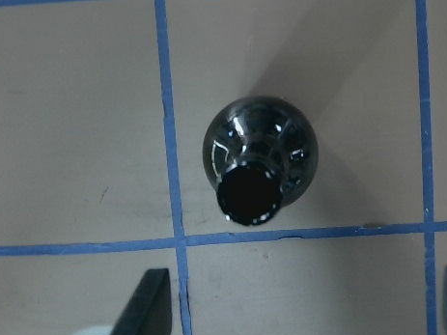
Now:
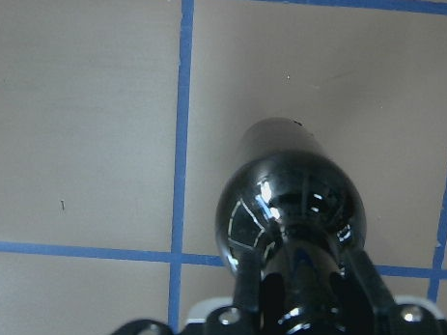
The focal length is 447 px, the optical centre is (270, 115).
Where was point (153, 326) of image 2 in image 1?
on the gripper
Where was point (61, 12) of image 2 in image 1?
[323, 259]
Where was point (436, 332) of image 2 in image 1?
on the gripper
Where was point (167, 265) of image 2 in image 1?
out of view
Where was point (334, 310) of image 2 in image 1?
moved
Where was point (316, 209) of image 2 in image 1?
out of view
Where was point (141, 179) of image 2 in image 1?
out of view
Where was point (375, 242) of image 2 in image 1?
out of view
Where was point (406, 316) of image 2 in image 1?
on the gripper
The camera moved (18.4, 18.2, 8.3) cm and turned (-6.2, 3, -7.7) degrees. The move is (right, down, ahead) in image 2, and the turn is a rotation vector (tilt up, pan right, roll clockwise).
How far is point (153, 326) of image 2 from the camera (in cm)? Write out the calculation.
Same point in image 1: it moves with the camera, so can't triangulate
Estimated depth: about 10.7 cm
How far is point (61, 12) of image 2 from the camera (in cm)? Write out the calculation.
Same point in image 1: (323, 259)
Lens distortion: small
Without the rotation = (323, 259) rotated by (6.2, -3, 7.7) degrees = (282, 211)
Shift in x = 282 - 61 = 221 px
Pixels from centre = 282 - 270 = 12 px
Depth = (focal length * move right - pixels from centre * move ahead) / shift = (447 * 18.4 - 12 * 8.3) / 221 = (8224.8 - 99.6) / 221 = 8125.2 / 221 = 36.8 cm
